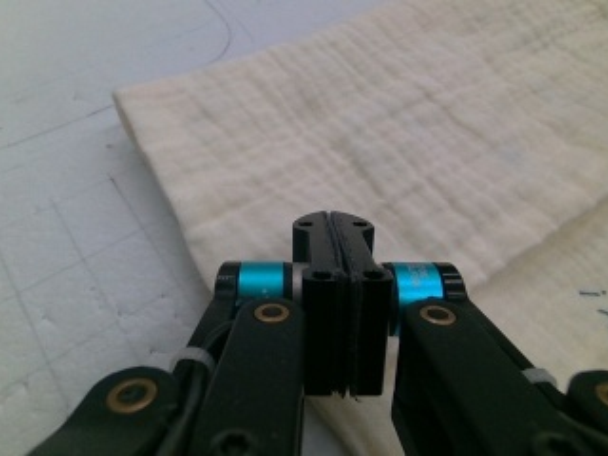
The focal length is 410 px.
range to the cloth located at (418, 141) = 16.0 cm
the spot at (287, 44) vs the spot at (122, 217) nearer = The spot at (122, 217)
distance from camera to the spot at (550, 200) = 15.4 cm
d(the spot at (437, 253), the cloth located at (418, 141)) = 5.5 cm
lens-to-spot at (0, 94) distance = 15.2 cm
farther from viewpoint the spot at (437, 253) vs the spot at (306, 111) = The spot at (306, 111)
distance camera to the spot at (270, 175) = 13.4 cm
